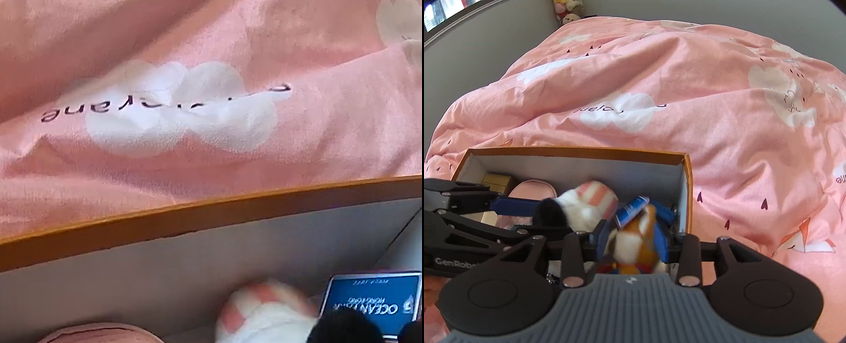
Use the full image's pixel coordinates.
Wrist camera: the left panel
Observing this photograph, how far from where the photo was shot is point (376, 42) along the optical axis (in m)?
0.42

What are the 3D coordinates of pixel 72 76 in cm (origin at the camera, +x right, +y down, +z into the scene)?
(-10.0, -6.9, 30.8)

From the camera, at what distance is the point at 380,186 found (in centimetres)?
20.0

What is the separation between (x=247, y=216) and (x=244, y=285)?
6.0 centimetres

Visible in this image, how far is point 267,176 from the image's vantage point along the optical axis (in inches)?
11.47

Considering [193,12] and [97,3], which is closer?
[97,3]

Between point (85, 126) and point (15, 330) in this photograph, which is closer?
point (15, 330)

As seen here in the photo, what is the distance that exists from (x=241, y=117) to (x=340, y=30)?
16.8 centimetres

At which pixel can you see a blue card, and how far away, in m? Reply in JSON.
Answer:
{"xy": [371, 297], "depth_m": 0.214}

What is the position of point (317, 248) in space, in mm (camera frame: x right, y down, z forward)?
(54, 39, 223)

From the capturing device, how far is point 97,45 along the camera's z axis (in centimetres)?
31.0

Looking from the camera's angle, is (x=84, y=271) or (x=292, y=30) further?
(x=292, y=30)

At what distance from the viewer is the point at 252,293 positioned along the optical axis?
22.1 cm

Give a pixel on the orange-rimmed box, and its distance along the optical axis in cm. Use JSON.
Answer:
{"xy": [137, 221], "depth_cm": 15.5}

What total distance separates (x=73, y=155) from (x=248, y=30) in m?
0.16

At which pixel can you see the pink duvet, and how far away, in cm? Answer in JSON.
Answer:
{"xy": [124, 38], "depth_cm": 32.1}

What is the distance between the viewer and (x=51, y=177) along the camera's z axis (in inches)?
10.48

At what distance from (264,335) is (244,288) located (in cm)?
3.9

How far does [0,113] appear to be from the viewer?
0.28m

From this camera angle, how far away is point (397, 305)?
7.89 inches
